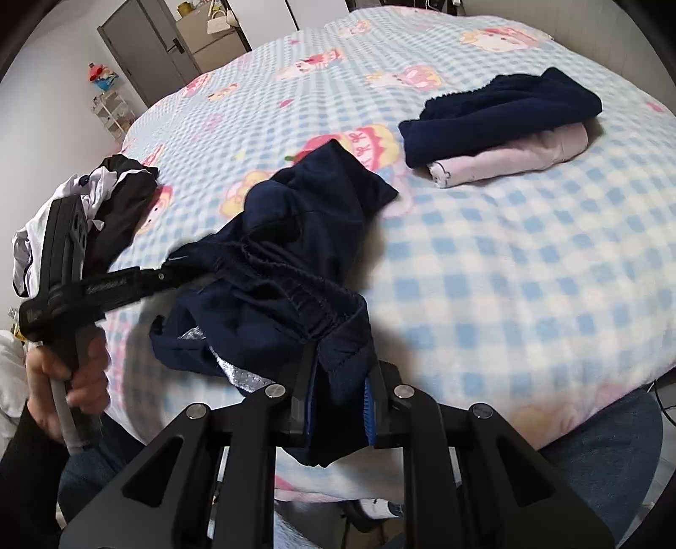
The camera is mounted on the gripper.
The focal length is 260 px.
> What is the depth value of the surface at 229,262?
About 16.5 cm from the camera.
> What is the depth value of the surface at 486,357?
About 12.8 cm from the camera.
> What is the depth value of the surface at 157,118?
About 80.5 cm from the camera.
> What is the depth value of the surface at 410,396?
About 7.5 cm from the camera.
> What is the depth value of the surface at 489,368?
About 12.5 cm from the camera.
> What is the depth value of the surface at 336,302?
About 13.5 cm from the camera.
